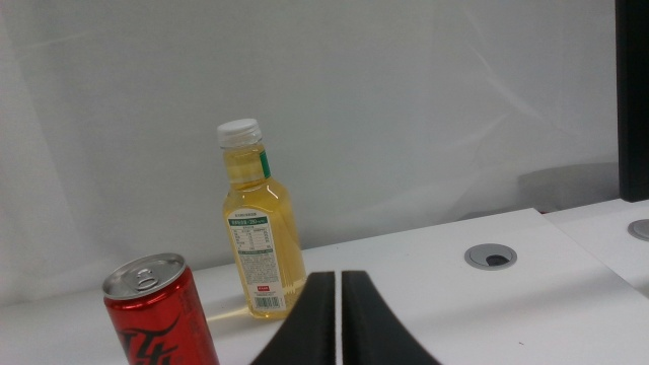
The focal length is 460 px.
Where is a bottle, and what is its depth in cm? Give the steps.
Location: (258, 208)
Opposite edges: (227, 227), (292, 211)
Size in the image = √((292 − 227)² + (227 − 211)²) = 67 px
Real size ≈ 6.7 cm
Distance = focal length × real size / size in the image = 460 × 6.7 / 67 = 46.0 cm
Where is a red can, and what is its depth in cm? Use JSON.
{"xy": [152, 302], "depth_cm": 30.7}
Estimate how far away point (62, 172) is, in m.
0.56
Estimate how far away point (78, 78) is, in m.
0.53
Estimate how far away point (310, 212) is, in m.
0.62
